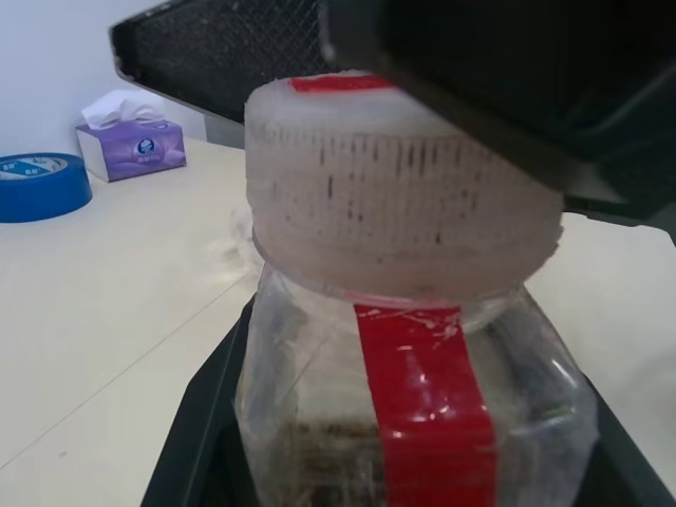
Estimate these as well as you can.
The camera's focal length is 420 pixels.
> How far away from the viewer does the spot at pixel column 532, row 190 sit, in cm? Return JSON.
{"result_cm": 6.4}
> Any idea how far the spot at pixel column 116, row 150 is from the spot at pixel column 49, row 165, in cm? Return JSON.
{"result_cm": 8.4}
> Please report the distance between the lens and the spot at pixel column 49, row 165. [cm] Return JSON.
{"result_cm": 51.6}
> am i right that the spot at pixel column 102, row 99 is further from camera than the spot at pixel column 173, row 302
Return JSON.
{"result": true}
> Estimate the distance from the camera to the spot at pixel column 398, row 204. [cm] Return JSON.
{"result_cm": 6.0}
